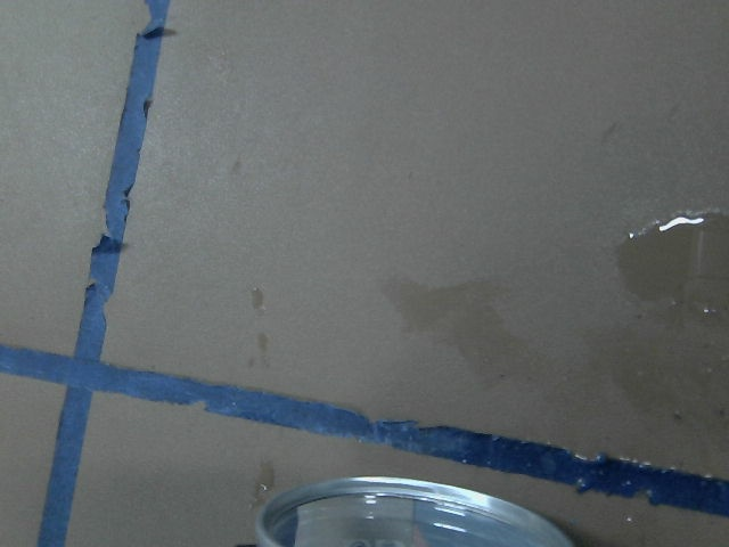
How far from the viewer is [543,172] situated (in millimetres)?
173

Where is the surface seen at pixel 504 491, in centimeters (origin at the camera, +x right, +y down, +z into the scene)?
(4.3, 6.7, 16.4)

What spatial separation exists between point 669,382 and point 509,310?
52 mm

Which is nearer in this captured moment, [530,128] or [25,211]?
[530,128]

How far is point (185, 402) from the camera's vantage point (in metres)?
0.180

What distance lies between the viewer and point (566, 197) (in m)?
0.171

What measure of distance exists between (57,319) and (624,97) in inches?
8.21

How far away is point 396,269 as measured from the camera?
0.176m

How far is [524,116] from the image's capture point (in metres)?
0.176

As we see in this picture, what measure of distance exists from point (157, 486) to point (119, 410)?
0.095 ft

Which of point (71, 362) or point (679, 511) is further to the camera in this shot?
point (71, 362)

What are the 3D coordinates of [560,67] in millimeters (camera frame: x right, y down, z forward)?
(65, -69, 176)

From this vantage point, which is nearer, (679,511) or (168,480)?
(679,511)

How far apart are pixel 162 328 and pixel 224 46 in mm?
104

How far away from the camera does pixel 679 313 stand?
6.41 inches

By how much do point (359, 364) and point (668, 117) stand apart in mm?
127

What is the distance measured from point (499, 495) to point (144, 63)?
194mm

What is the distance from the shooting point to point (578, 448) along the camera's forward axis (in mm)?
162

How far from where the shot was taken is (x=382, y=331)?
0.571ft

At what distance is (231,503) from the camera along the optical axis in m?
0.174

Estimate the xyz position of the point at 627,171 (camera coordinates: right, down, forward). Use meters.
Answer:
(0.084, -0.034, 0.170)
